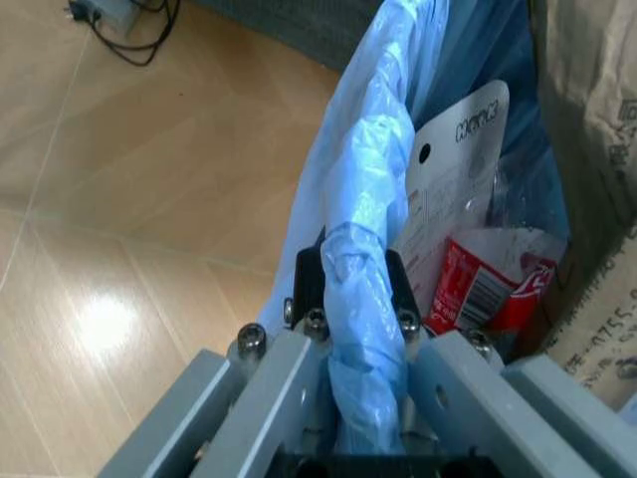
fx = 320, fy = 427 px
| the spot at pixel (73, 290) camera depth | 30.1 inches |
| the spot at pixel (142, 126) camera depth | 35.6 inches |
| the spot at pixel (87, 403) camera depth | 28.5 inches |
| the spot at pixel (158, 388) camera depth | 30.1 inches |
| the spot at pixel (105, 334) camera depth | 30.1 inches |
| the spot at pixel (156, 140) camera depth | 35.8 inches |
